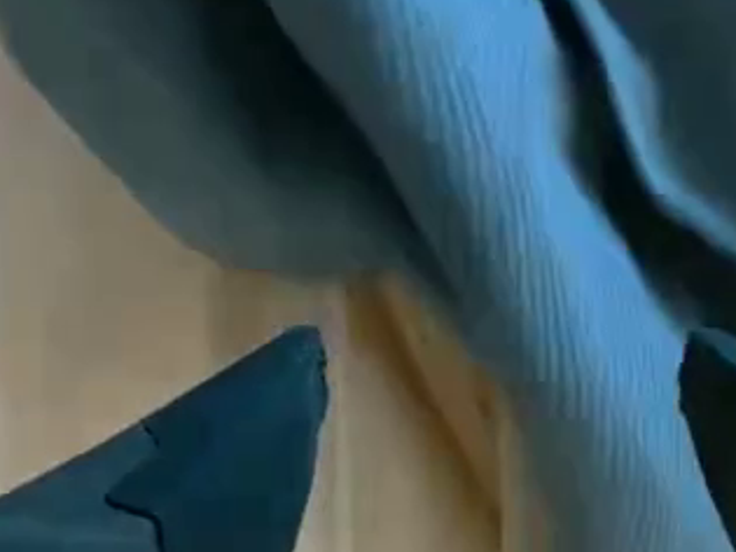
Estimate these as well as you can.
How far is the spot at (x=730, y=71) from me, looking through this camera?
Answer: 19.5 cm
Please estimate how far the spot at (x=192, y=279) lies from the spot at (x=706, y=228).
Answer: 14.4 cm
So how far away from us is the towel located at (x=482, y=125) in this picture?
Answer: 15.8 cm
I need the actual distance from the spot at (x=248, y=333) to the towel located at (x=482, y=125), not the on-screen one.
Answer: 9.5 cm
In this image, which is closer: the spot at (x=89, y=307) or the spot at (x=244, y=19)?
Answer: the spot at (x=244, y=19)
